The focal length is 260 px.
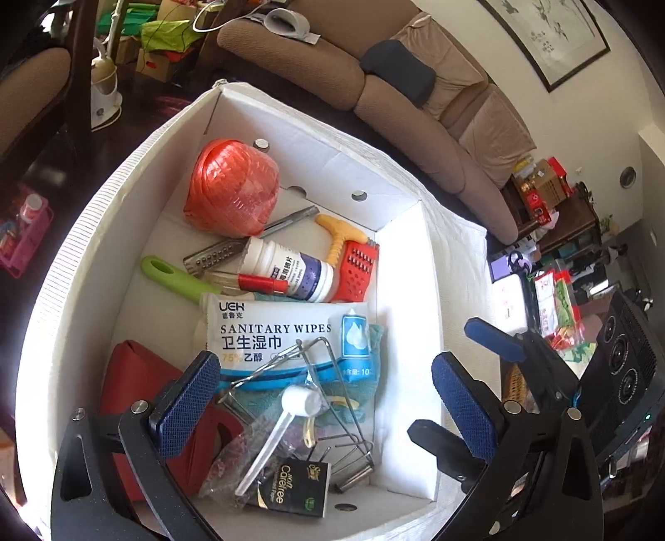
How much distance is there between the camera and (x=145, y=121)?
2.257 feet

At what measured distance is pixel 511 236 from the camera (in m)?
1.26

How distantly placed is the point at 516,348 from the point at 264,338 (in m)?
0.20

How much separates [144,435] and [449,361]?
114 mm

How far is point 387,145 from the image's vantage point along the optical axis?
92.9cm

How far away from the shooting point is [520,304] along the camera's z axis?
52.5 centimetres

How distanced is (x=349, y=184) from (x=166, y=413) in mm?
319

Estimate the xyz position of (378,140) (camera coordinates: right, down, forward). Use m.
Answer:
(0.209, -0.546, 0.915)

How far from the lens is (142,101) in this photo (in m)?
0.70

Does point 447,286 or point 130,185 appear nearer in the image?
point 130,185

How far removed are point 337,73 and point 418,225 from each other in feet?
2.59

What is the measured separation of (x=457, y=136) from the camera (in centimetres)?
126.9

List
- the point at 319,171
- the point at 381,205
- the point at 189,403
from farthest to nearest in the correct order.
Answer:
the point at 381,205 → the point at 319,171 → the point at 189,403

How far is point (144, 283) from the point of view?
191mm

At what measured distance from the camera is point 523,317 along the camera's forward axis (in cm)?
50.4

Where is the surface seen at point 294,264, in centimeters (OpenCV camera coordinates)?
(-3.1, -1.1, 24.4)

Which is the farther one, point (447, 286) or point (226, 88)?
point (447, 286)
